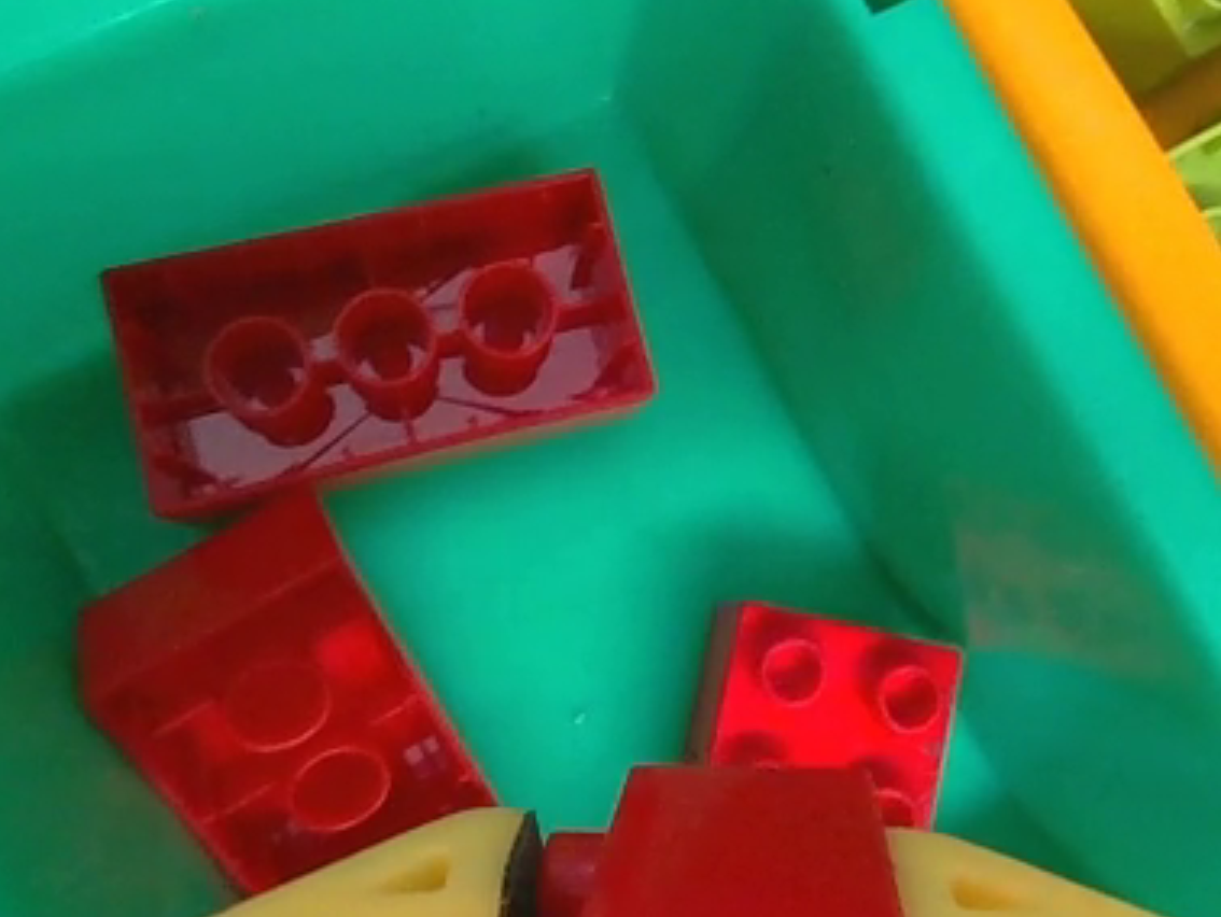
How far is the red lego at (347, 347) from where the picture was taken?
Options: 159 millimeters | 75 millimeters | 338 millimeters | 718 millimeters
159 millimeters
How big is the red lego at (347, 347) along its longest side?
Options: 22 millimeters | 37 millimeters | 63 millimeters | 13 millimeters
63 millimeters
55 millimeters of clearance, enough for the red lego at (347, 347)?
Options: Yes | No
Yes
